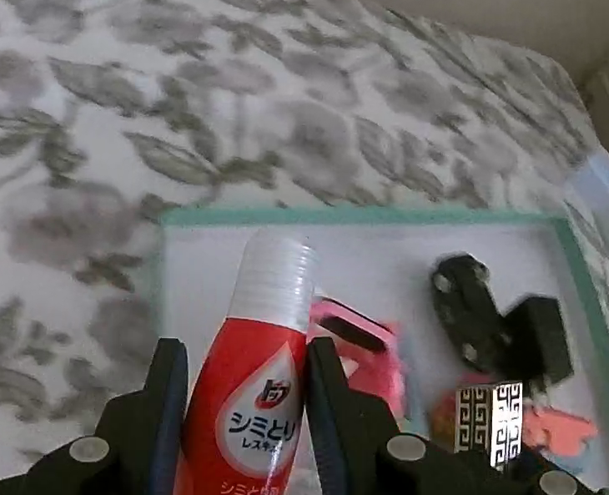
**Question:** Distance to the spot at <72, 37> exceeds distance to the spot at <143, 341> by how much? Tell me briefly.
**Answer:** 0.075 meters behind.

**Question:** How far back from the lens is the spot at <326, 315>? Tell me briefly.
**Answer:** Estimated at 0.230 meters.

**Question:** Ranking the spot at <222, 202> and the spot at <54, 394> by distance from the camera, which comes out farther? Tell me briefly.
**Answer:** The more distant is the spot at <222, 202>.

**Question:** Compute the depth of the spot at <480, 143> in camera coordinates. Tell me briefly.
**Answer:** Somewhere near 0.404 meters.

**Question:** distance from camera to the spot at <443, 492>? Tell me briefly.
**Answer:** Approximately 0.069 meters.

